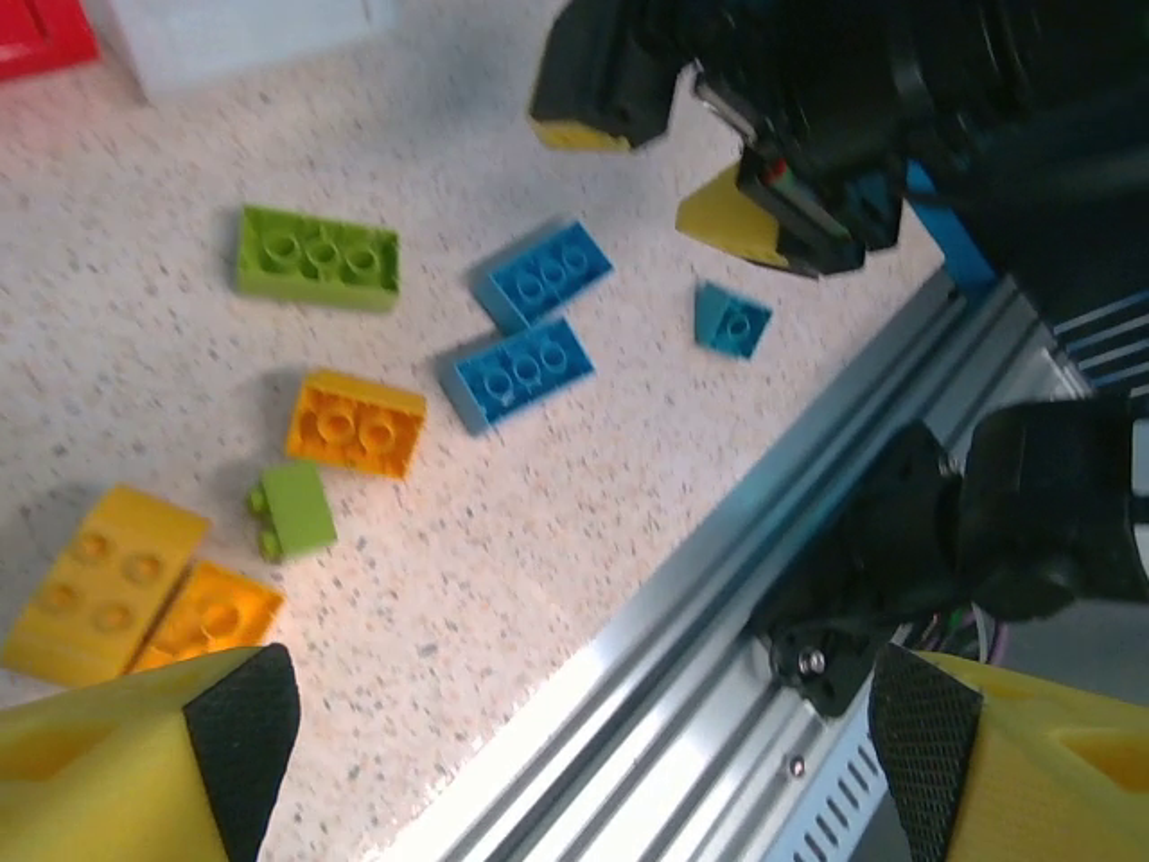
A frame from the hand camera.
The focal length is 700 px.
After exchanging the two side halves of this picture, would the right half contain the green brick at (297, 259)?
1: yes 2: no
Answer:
1: yes
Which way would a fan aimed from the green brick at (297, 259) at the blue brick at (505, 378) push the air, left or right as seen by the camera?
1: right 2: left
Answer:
1: right
